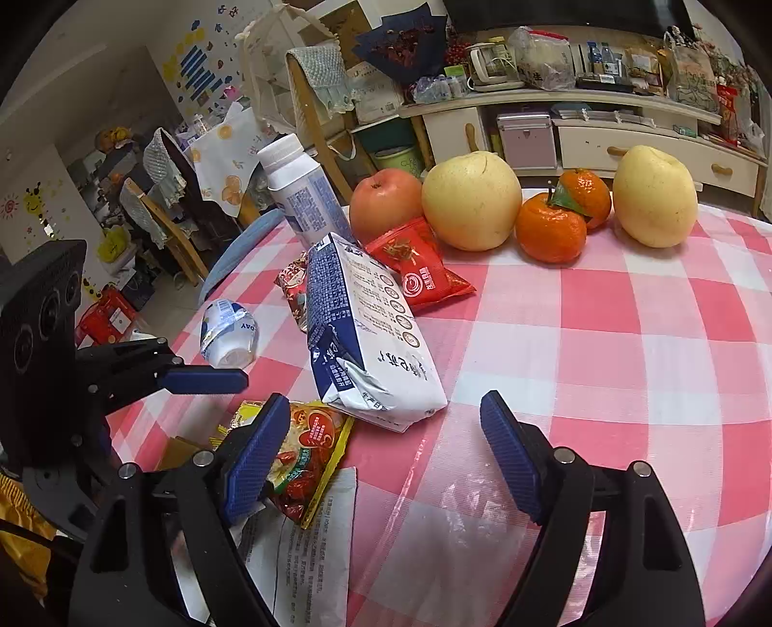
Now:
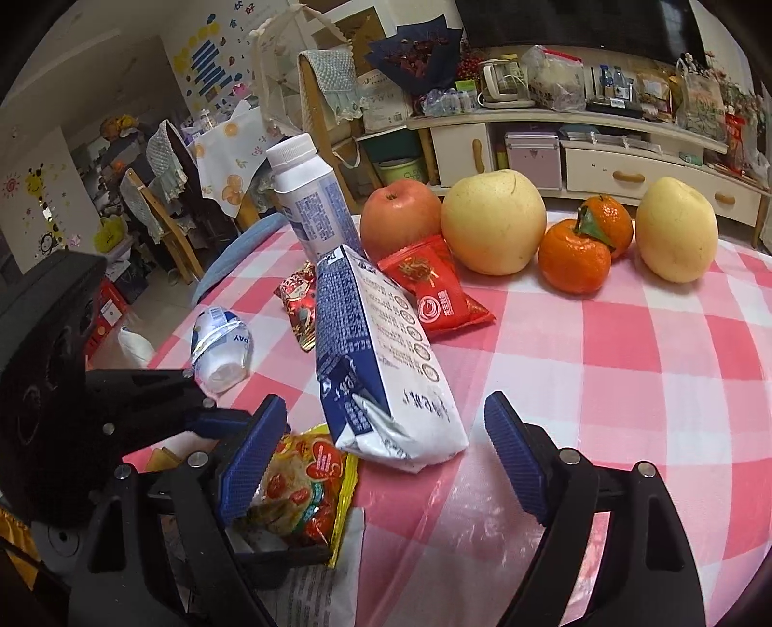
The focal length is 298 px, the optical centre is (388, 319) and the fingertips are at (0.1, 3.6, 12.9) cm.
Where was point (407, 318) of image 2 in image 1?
[392, 293]
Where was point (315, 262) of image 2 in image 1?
[308, 251]
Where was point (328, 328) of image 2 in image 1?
[315, 303]
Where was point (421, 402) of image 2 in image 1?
[397, 362]
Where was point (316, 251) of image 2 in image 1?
[310, 241]
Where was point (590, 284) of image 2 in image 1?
[565, 253]
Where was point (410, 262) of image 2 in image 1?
[393, 244]
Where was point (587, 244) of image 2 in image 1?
[559, 215]
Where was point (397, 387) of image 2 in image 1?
[373, 348]
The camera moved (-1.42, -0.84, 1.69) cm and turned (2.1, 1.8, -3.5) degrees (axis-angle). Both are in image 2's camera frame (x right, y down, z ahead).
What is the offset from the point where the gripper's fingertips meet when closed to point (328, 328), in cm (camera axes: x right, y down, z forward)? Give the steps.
In image 1: (315, 303)
Lens distortion: small
Without the rotation = (315, 303) rotated by (-2.1, -1.8, 3.5) degrees = (306, 309)
Shift in x = 306 - 328 = -22 px
Pixels from centre = 306 - 388 = -82 px
Depth = (focal length * move right - pixels from centre * move ahead) / shift = (298 * (-1.42) - (-82) * 1.69) / (-22) = (-423.16 - (-138.58)) / (-22) = -284.58 / (-22) = 12.9 cm
Right of the camera = (x - centre x) * depth / focal length = (328 - 388) * 12.9 / 298 = -2.6 cm
Down from the camera = (y - centre y) * depth / focal length = (328 - 319) * 12.9 / 298 = 0.4 cm
Offset = (right, down, depth) - fingertips = (-2.6, 0.4, 12.9) - (0.1, 3.6, 12.9) = (-2.7, -3.2, 0.0) cm
If I closed now, would that point be between the fingertips? no
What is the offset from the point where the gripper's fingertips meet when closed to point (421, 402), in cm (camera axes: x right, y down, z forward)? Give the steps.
In image 1: (397, 362)
Lens distortion: small
Without the rotation = (397, 362) rotated by (-2.1, -1.8, 3.5) degrees = (385, 373)
Shift in x = 385 - 421 = -36 px
Pixels from centre = 385 - 388 = -3 px
Depth = (focal length * move right - pixels from centre * move ahead) / shift = (298 * (-1.42) - (-3) * 1.69) / (-36) = (-423.16 - (-5.07)) / (-36) = -418.09 / (-36) = 11.6 cm
Right of the camera ~ 1.3 cm
Down from the camera ~ 3.4 cm
Offset = (right, down, depth) - fingertips = (1.3, 3.4, 11.6) - (0.1, 3.6, 12.9) = (1.2, -0.2, -1.3) cm
If I closed now, would that point be between the fingertips? yes
